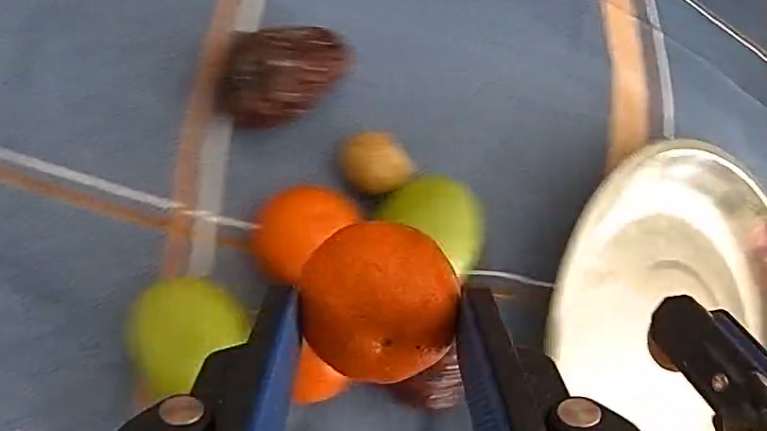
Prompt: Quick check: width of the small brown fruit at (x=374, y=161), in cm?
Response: The width of the small brown fruit at (x=374, y=161) is 2.5 cm.

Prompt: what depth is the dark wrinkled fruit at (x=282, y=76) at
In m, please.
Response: The z-distance from the camera to the dark wrinkled fruit at (x=282, y=76) is 0.203 m.

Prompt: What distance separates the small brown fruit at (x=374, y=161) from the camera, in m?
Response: The camera is separated from the small brown fruit at (x=374, y=161) by 0.220 m.

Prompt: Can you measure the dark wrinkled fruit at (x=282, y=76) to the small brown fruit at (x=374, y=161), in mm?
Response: Straight-line distance, the dark wrinkled fruit at (x=282, y=76) to the small brown fruit at (x=374, y=161): 48 mm.

